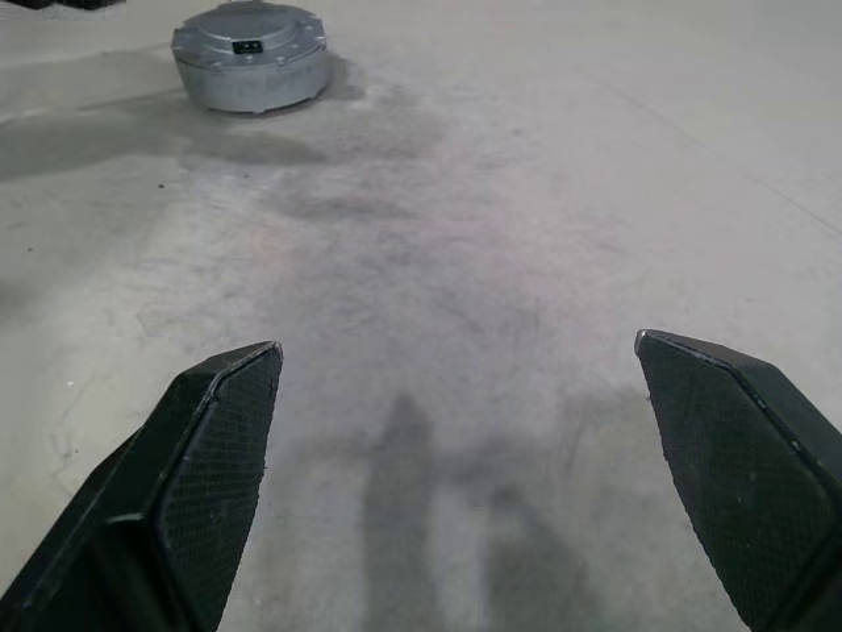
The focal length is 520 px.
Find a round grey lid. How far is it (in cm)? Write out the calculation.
Position in the image: (241, 33)
Endpoints: (174, 34), (324, 34)
Span in the image = 324 - 174 = 150 px
Physical span: about 8.7 cm
Distance from the camera = focal length * physical span / span in the image = 520 * 8.7 / 150 = 30.2 cm
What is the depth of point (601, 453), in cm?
16.5
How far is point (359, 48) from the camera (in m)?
0.389
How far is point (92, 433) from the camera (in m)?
0.175
